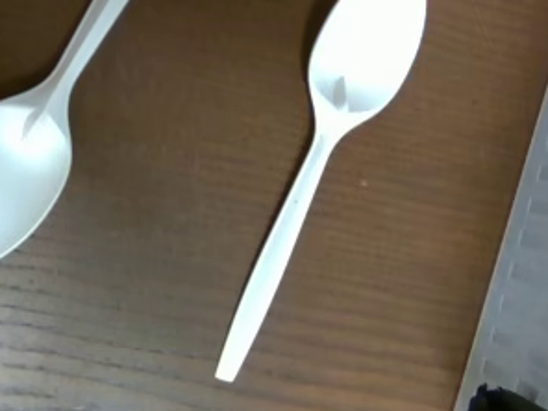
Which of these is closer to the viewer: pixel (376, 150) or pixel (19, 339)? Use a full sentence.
In the comparison between pixel (376, 150) and pixel (19, 339), the closer to the camera is pixel (19, 339).
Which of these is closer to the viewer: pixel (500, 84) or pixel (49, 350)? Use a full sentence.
In the comparison between pixel (500, 84) and pixel (49, 350), the closer to the camera is pixel (49, 350).
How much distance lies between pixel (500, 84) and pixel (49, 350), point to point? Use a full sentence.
The real-world distance between pixel (500, 84) and pixel (49, 350) is approximately 20.7 centimetres.
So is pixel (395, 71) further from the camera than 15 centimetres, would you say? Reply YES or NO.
YES
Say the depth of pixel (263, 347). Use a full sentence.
Pixel (263, 347) has a depth from the camera of 24.0 centimetres.
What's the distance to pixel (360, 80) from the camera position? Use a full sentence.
The camera's distance to pixel (360, 80) comes out to 23.0 centimetres.
